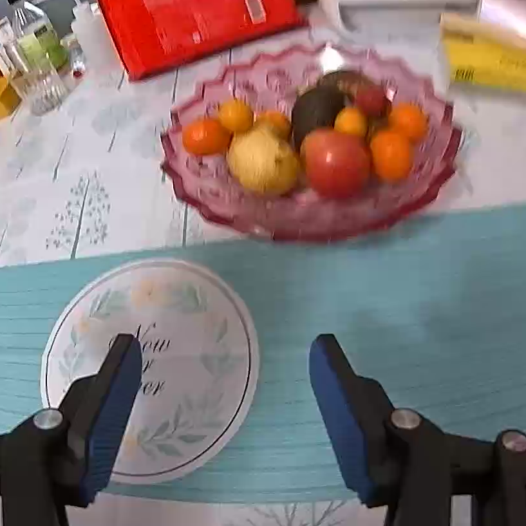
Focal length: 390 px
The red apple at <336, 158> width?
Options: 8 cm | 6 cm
6 cm
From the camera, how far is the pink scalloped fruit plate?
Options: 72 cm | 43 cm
43 cm
